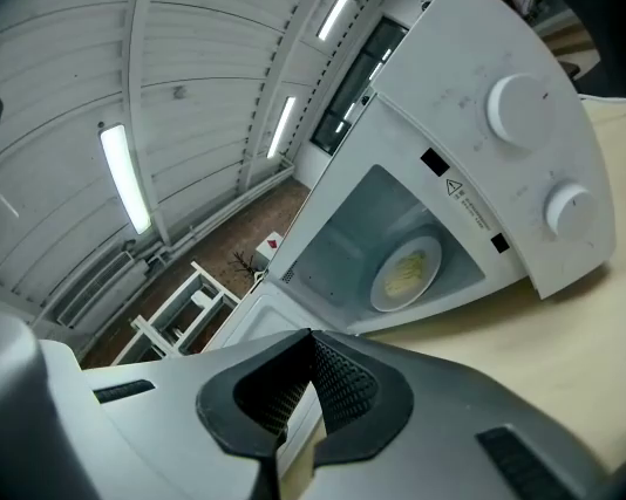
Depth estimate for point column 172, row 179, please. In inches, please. As far as I can tell, point column 172, row 179 is 71.1 inches from the camera.
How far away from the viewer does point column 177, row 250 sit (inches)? Relative to the camera, point column 177, row 250 sits at a depth of 85.1 inches.
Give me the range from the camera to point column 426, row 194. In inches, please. The camera is separated from point column 426, row 194 by 5.4 inches.
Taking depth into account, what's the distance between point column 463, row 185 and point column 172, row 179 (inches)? The direct distance between point column 463, row 185 and point column 172, row 179 works out to 105.7 inches.
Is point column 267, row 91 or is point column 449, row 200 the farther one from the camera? In this photo, of point column 267, row 91 and point column 449, row 200, the more distant one is point column 267, row 91.
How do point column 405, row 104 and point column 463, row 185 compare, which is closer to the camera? Looking at point column 405, row 104 and point column 463, row 185, what sits nearer the lens is point column 405, row 104.
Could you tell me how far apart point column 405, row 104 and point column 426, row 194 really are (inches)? The actual distance between point column 405, row 104 and point column 426, row 194 is close to 3.3 inches.
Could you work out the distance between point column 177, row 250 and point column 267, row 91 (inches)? Taking depth into account, point column 177, row 250 and point column 267, row 91 are 106.6 inches apart.
